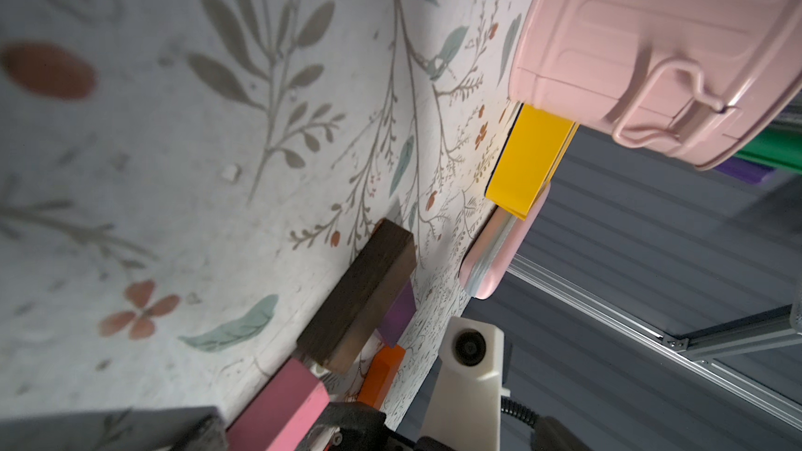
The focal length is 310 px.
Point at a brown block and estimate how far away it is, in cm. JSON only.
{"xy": [333, 338], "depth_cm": 11.4}
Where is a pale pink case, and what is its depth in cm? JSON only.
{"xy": [674, 63], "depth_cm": 13.6}
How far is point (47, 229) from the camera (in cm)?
4.2
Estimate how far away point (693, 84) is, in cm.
13.7
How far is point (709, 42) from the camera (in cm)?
13.4
